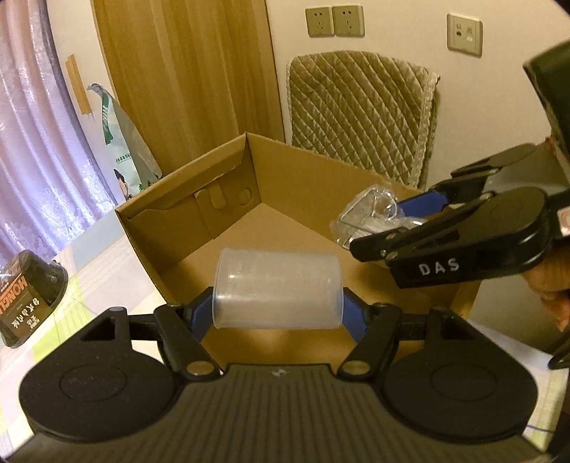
Question: Not the length, the width: how wide is the frosted plastic cup?
Options: 43 mm | 24 mm
Answer: 43 mm

